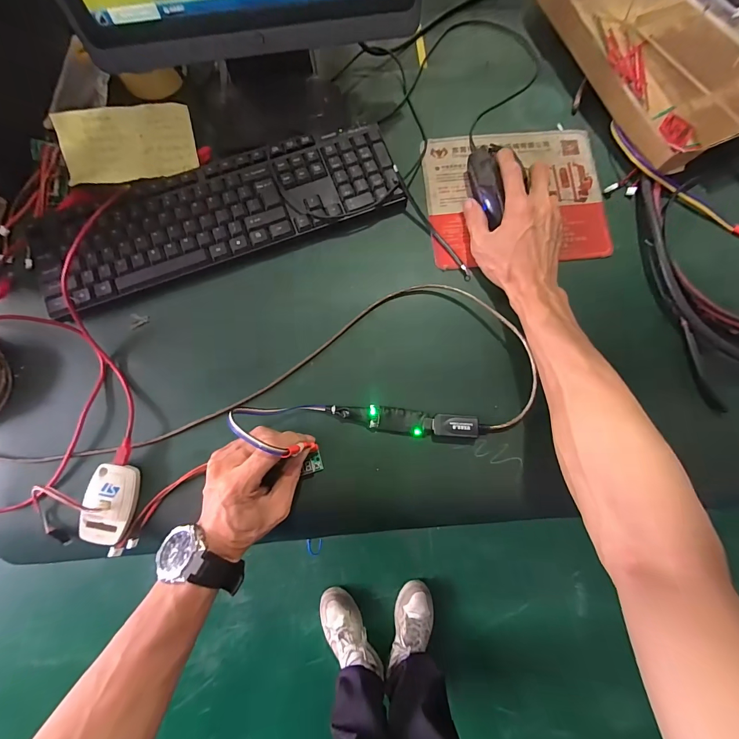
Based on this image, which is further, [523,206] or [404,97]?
[404,97]

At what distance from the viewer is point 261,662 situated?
1.03 m

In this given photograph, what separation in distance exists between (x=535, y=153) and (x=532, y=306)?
23.6 cm

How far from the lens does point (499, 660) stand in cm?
112.1

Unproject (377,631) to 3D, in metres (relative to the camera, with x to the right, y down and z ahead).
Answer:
(0.025, 0.767, 1.021)

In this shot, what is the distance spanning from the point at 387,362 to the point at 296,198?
0.720ft

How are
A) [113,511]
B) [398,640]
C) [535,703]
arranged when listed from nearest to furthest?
[113,511] < [398,640] < [535,703]

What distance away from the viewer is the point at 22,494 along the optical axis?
37.4cm

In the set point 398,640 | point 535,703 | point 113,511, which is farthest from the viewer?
point 535,703

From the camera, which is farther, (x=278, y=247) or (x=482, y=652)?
(x=482, y=652)

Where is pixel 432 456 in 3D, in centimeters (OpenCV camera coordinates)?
(7.2, 10.0, 39.9)

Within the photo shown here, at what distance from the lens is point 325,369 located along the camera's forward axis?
0.40m

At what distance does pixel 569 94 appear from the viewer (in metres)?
0.46

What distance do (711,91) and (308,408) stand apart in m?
0.63

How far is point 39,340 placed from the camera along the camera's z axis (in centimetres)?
39.2

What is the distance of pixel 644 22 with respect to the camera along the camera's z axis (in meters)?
0.47

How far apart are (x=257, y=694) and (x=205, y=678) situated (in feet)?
0.51

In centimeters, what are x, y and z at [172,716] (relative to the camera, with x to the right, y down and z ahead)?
(-54.9, 96.5, 97.3)

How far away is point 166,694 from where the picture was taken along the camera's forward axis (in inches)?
10.97

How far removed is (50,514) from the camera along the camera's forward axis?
0.37 m

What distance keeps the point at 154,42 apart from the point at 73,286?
27.1cm

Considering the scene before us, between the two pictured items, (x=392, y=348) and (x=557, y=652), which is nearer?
(x=392, y=348)

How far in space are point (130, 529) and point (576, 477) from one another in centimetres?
43.8
